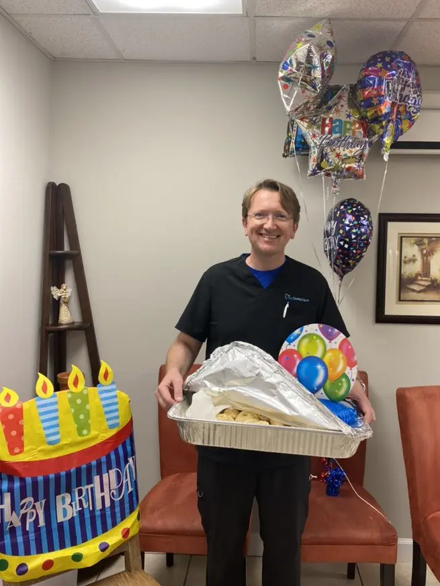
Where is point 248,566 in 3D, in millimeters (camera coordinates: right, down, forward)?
(129, 1218, 2076)

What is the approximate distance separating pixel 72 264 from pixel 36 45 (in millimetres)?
930

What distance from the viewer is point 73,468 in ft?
4.13

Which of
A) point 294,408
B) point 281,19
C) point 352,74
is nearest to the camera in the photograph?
point 294,408

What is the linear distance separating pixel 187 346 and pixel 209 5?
117cm

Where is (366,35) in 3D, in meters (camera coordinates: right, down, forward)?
(0.56, -0.99, 1.78)

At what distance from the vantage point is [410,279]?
2096 millimetres

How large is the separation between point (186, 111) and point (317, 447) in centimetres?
158

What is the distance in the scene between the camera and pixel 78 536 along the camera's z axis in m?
1.26

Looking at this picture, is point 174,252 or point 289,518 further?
point 174,252

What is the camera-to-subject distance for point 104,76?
2104 mm

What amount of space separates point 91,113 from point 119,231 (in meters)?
0.55

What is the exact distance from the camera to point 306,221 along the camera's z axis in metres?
2.12

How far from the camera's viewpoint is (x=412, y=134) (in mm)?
1990

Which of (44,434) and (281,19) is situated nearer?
(44,434)

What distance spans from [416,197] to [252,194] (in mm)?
994

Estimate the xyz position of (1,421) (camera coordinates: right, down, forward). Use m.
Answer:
(-0.56, 0.33, 1.19)

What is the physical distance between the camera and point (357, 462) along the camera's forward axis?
6.50 ft

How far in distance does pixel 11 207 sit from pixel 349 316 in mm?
1505

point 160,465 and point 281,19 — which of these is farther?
point 160,465

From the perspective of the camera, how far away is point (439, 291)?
2.10 m

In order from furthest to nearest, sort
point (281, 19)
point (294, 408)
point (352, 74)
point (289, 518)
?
point (352, 74) > point (281, 19) > point (289, 518) > point (294, 408)

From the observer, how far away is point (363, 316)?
6.99 ft
